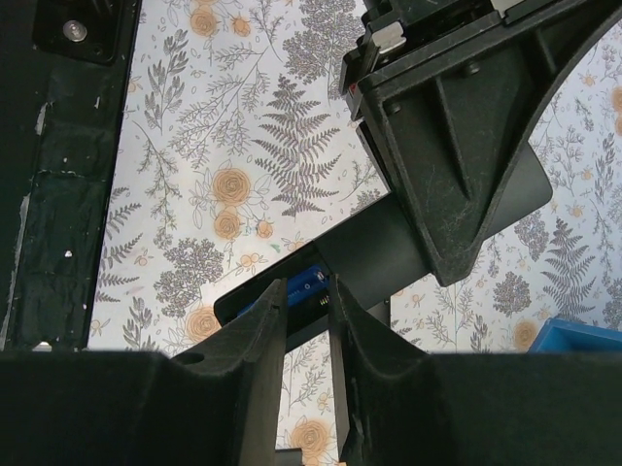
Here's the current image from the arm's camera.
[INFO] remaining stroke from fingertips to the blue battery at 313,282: 0.6 cm
